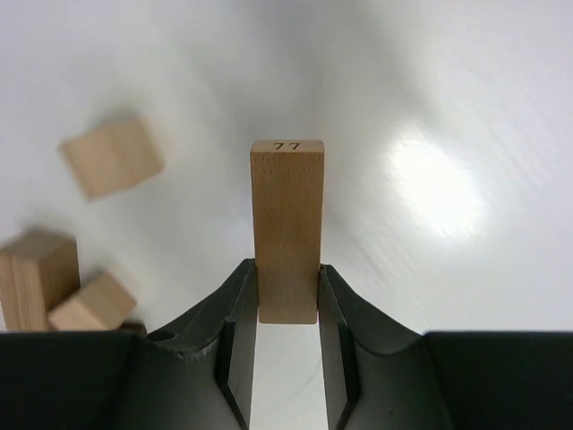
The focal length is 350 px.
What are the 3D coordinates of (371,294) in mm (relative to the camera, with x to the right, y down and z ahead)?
(44, 43, 201)

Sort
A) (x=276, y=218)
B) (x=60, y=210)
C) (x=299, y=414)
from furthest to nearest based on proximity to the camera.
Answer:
(x=299, y=414), (x=60, y=210), (x=276, y=218)

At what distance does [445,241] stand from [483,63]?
8.5 cm

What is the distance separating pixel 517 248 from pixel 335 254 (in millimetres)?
93

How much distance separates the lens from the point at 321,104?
166mm

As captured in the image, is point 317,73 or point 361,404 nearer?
point 361,404

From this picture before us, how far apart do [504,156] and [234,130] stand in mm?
129

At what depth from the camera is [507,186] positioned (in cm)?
16.7

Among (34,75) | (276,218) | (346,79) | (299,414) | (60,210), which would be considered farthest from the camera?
(299,414)

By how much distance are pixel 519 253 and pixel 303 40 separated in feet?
0.49

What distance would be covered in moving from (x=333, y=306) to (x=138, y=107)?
0.483ft

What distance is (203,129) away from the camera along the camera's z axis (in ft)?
0.58

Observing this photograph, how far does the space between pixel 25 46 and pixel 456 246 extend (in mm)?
242

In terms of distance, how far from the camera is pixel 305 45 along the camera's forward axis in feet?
0.52

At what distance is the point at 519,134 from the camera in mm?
158

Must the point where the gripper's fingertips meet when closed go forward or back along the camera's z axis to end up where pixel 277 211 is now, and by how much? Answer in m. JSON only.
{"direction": "back", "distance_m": 0.031}

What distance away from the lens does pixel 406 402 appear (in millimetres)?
41

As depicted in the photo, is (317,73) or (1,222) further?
(1,222)

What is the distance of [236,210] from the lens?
19.3 cm

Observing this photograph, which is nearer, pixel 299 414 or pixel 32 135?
pixel 32 135

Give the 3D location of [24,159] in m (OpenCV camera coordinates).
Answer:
(-0.154, -0.035, 0.200)

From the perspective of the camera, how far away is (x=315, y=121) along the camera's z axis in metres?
0.17

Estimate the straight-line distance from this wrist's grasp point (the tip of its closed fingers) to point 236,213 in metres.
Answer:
0.06

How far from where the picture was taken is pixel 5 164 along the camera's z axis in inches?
7.99

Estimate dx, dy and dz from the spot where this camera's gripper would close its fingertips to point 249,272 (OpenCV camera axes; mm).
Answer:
(-13, -3, -25)

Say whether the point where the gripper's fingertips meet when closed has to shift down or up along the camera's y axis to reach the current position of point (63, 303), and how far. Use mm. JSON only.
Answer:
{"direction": "down", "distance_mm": 30}

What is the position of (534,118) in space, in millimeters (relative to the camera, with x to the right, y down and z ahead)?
(107, -45, 155)
